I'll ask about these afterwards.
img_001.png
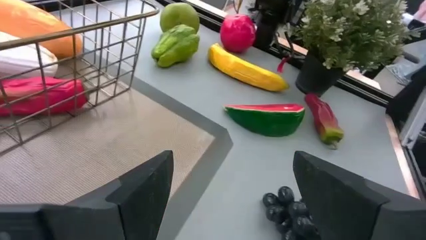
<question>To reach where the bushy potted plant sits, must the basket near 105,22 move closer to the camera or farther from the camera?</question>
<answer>farther</answer>
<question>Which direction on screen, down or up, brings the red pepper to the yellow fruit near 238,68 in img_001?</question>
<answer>up</answer>
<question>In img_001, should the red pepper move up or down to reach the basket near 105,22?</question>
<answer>up</answer>
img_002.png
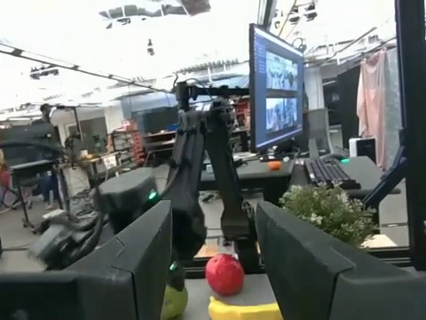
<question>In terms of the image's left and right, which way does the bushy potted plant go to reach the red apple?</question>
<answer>left</answer>
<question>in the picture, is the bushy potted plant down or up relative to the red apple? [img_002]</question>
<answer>up</answer>
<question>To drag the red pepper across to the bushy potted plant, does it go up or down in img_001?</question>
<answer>up</answer>
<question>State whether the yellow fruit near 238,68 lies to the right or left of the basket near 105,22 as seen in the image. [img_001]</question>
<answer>right</answer>
